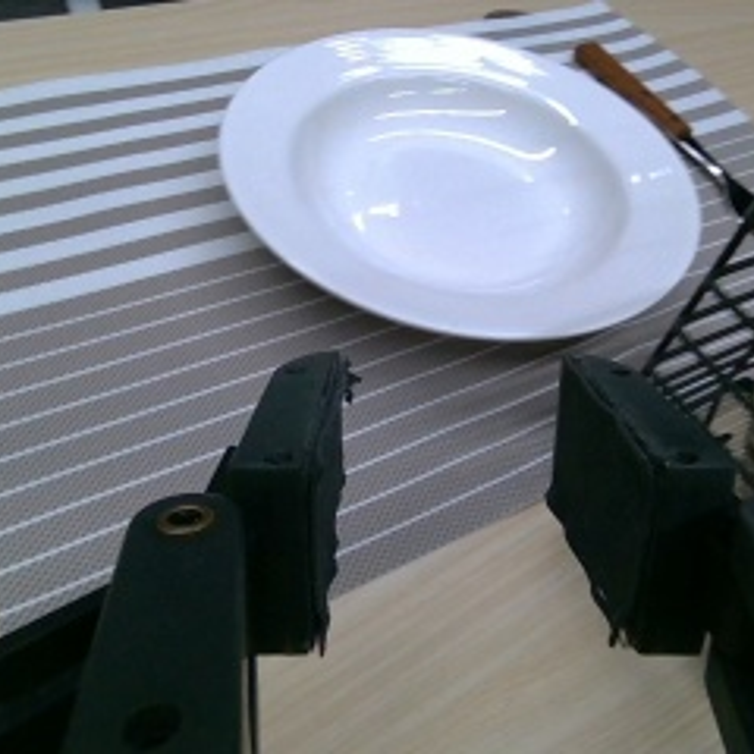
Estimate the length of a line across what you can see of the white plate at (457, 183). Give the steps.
True span ≈ 20.3 cm
Edge pixels: (225, 127), (694, 245)
Span in pixels = √((694 - 225)² + (245 - 127)²) = 484 px
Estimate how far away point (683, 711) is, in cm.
20.6
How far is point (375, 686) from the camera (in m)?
0.199
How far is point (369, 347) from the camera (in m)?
0.273
